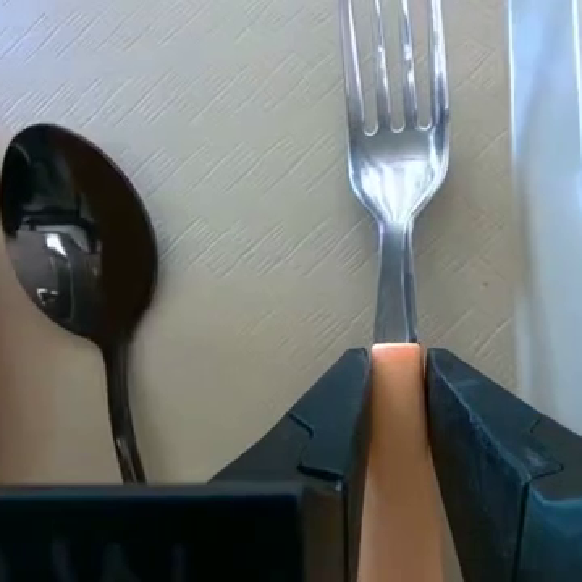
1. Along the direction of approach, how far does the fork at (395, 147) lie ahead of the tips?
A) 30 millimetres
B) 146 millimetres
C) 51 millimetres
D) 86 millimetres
A)
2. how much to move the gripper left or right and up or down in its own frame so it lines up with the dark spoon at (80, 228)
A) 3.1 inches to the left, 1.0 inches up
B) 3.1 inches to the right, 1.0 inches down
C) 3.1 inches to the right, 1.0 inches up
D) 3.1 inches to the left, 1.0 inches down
A)
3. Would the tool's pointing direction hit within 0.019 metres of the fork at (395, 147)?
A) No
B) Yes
A)
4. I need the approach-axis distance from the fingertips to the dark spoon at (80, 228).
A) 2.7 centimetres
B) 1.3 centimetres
A)
